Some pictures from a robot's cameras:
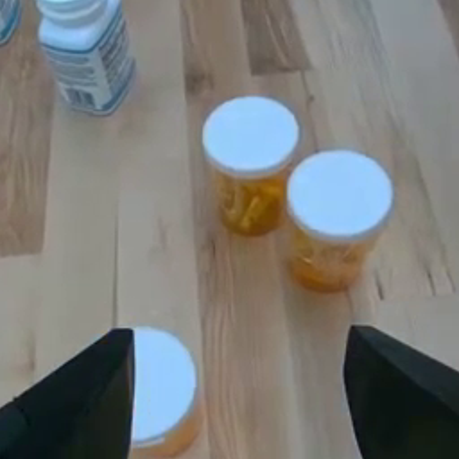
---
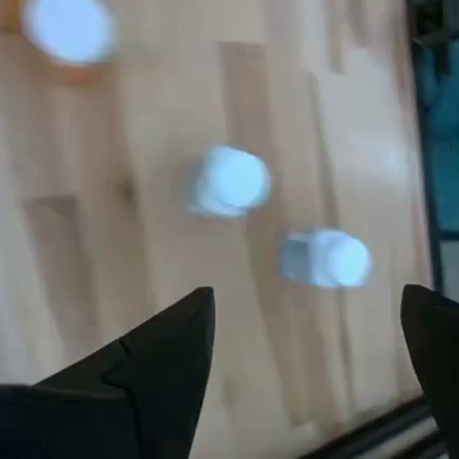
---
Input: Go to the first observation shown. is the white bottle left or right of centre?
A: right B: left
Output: B
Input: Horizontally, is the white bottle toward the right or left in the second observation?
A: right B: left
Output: A
